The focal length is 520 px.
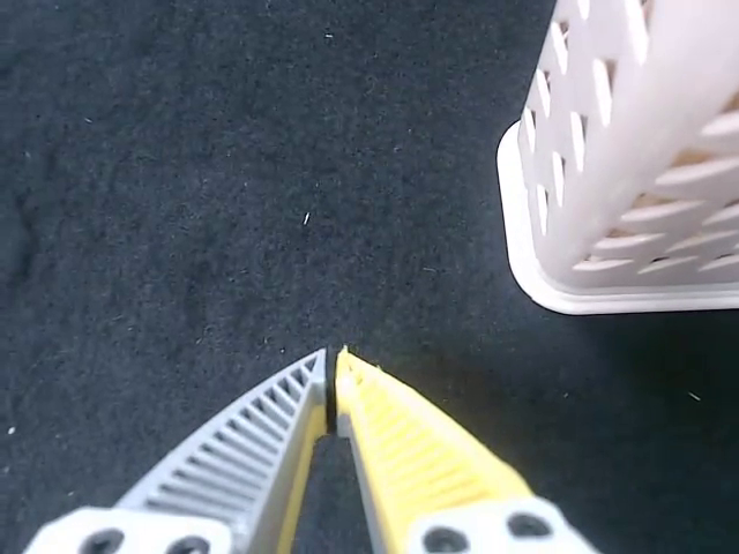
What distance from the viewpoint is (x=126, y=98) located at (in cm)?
20.6

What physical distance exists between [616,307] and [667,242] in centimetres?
4.1

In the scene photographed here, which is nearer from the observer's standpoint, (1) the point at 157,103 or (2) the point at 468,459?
(2) the point at 468,459

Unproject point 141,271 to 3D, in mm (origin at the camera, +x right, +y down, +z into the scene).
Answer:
(-74, 0, 181)

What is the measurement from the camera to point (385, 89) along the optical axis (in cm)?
19.9

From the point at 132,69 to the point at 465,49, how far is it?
0.432 feet

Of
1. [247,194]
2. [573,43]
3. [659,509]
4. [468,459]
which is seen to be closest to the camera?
[468,459]

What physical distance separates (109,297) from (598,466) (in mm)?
163

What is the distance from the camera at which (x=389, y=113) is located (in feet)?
0.640

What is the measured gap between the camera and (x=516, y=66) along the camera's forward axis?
0.198 meters

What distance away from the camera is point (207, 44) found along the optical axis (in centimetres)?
21.1

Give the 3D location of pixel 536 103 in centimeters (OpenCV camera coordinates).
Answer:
(5.1, -4.8, 15.0)

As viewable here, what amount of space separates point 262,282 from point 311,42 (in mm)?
100

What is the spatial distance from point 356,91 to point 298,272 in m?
0.075

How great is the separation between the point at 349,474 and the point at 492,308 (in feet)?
0.220

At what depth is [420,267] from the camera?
17.4 centimetres

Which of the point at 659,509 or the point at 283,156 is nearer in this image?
the point at 659,509

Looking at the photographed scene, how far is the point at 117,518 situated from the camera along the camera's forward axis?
0.245 feet

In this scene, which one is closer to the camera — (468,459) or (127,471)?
(468,459)

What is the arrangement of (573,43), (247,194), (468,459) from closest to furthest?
(468,459), (573,43), (247,194)

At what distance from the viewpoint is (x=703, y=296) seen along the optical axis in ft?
0.510

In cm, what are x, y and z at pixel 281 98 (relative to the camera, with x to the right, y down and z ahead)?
(-2.9, -6.6, 20.1)

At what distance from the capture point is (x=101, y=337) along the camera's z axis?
0.174 m
